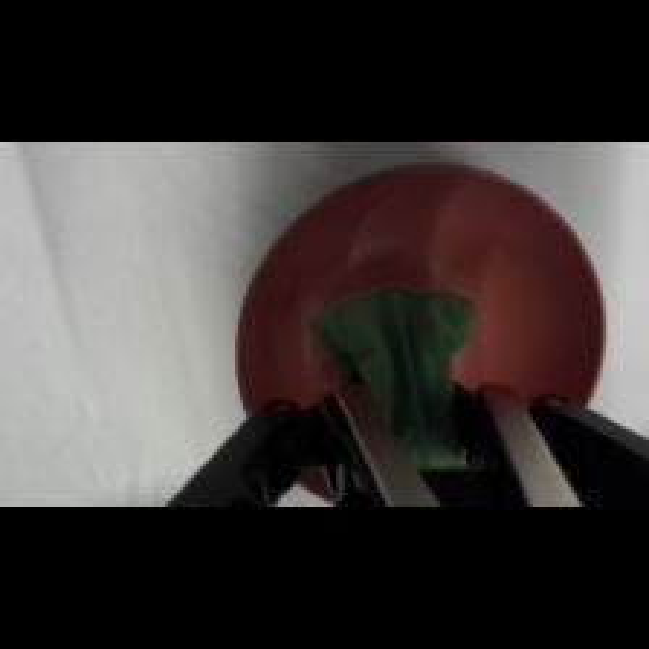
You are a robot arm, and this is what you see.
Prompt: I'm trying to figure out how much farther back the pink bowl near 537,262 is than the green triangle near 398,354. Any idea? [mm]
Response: 45

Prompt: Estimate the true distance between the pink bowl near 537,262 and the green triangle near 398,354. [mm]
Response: 101

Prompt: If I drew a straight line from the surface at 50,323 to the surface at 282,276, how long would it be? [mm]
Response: 158

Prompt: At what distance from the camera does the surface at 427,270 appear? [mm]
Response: 207

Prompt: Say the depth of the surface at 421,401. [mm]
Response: 126

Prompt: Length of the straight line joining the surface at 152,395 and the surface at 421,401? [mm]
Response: 180

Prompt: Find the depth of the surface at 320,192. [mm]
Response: 203

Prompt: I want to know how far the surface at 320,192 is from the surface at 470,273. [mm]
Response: 99

